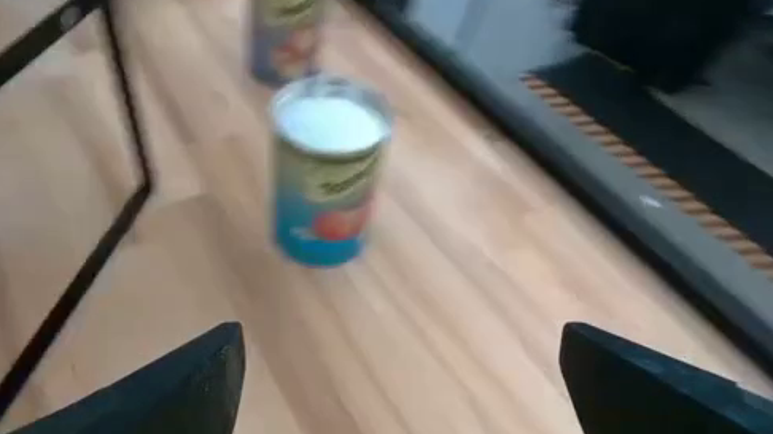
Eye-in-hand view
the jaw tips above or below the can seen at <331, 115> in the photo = below
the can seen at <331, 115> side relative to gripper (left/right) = left
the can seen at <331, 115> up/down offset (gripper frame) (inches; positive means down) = -1.0
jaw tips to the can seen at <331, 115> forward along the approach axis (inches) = 8.0
